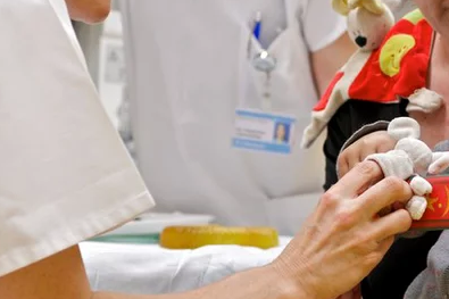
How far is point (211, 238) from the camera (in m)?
2.11
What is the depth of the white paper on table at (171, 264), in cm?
189.8
